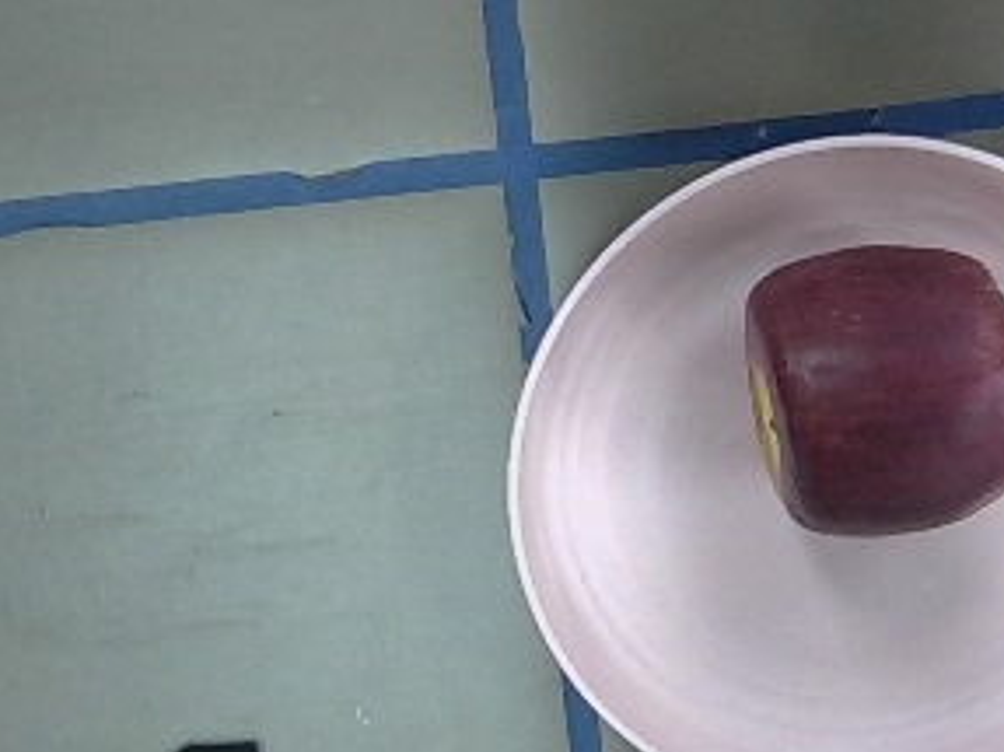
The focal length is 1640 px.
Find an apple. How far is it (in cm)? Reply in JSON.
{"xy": [890, 389], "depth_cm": 39.8}
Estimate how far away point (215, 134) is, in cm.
46.1
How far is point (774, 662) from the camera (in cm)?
49.2
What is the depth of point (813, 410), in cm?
40.1
